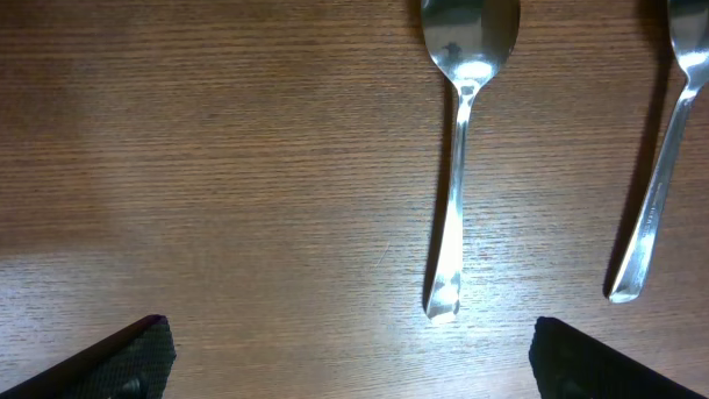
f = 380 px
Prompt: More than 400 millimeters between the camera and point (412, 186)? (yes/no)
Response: No.

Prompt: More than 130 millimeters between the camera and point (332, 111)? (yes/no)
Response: Yes.

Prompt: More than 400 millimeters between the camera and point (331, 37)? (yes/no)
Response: No.

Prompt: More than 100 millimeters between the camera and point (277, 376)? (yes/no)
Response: Yes.

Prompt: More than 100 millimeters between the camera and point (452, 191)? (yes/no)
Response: Yes.

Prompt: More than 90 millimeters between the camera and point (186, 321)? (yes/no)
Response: Yes.

